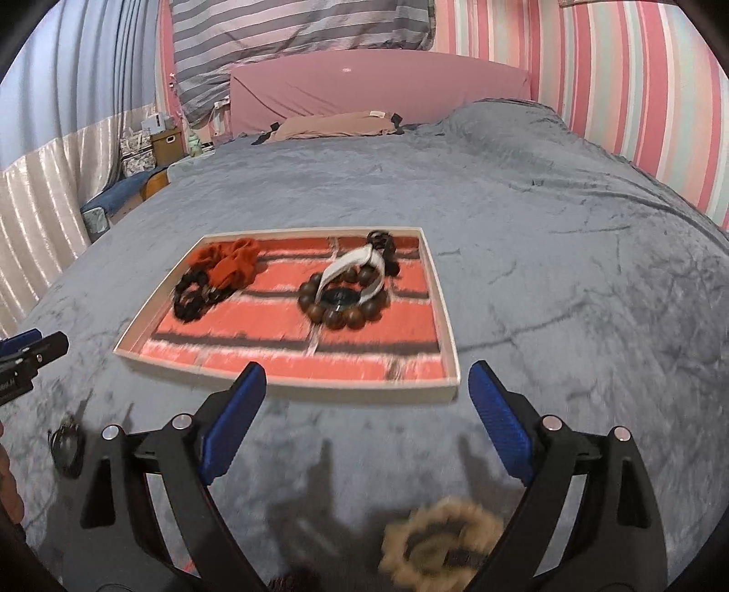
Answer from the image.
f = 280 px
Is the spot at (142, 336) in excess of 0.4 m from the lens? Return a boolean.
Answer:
False
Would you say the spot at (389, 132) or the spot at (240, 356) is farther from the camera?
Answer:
spot at (389, 132)
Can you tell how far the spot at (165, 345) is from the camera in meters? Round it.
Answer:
0.25
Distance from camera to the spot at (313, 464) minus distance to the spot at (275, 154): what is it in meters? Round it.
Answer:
-0.79
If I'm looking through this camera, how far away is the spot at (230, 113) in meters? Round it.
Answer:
1.48
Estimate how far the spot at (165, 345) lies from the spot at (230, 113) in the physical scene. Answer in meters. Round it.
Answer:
1.89
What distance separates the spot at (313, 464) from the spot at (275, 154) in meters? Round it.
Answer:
1.07
